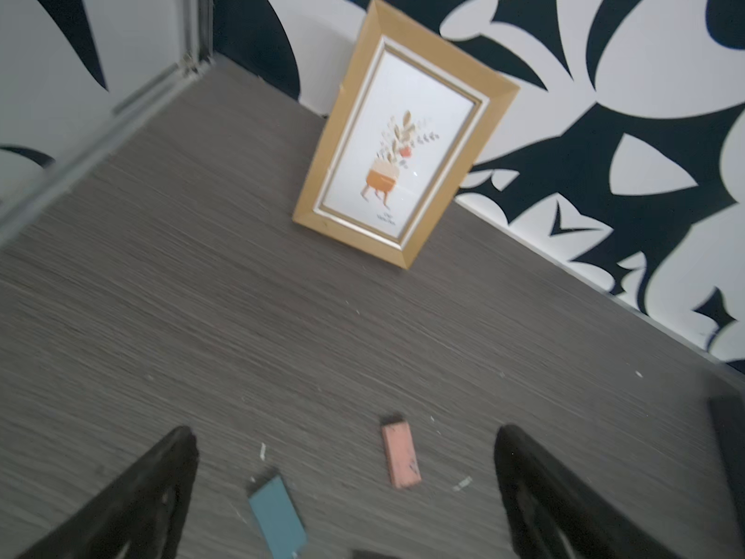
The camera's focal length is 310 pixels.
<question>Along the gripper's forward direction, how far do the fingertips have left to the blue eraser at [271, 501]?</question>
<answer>In the pointing direction, the distance still to close between the jaws and the blue eraser at [271, 501] is 6.8 centimeters.</answer>
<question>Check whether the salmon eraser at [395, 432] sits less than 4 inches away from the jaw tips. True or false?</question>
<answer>False.</answer>
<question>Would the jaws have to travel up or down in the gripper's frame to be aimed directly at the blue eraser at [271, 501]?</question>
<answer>To aim directly at the blue eraser at [271, 501], the end effector must shift, in its own frame, down.</answer>
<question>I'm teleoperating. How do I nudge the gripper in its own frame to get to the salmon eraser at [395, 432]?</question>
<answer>The TCP reaches the salmon eraser at [395, 432] after a tool-frame translation of 5.0 centimeters right, 16.3 centimeters down and 12.7 centimeters forward.</answer>
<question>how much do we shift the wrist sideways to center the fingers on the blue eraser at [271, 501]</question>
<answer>The horizontal offset in the image from the tool tip to the blue eraser at [271, 501] is 5.0 centimeters left.</answer>
